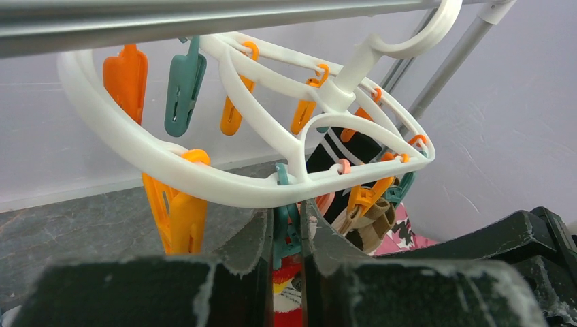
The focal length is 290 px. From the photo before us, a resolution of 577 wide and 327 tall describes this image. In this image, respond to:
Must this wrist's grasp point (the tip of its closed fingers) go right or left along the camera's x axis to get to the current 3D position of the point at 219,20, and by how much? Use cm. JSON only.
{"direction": "left", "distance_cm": 1.7}

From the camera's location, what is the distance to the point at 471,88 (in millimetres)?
639

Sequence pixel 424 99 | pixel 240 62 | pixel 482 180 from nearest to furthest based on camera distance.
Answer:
pixel 240 62
pixel 424 99
pixel 482 180

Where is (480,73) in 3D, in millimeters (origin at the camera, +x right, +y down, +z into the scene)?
(398, -193, 621)

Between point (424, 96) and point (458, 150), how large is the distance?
35.3 cm

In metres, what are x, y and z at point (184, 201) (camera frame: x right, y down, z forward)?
(-0.039, 0.013, 0.107)

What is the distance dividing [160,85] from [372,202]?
1.369 feet

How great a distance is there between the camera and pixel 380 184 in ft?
0.79

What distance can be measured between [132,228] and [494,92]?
77.2 cm

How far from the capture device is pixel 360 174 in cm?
15.7

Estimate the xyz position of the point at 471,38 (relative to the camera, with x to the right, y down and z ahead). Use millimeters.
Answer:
(207, -146, 337)

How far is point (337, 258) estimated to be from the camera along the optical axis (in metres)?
0.07

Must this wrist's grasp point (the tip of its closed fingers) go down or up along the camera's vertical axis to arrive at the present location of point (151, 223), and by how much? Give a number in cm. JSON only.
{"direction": "down", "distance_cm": 9.5}

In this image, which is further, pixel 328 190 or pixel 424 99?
pixel 424 99

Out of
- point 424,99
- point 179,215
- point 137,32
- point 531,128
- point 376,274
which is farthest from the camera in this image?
point 531,128

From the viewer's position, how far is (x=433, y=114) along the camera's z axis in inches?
28.33

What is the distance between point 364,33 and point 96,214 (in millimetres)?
648

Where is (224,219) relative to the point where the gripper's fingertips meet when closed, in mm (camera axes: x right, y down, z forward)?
(-144, 99, 478)

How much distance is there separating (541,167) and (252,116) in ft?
2.16

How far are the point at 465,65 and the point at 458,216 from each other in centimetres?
35.5

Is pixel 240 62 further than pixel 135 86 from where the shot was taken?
Yes

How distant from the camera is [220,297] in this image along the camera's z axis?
3.2cm

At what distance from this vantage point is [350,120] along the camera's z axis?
0.660 ft

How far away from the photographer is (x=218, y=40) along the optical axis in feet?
0.54

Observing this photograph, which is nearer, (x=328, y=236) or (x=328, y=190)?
(x=328, y=236)

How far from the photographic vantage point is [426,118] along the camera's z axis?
73.4cm

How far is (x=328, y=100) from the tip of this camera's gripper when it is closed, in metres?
0.08
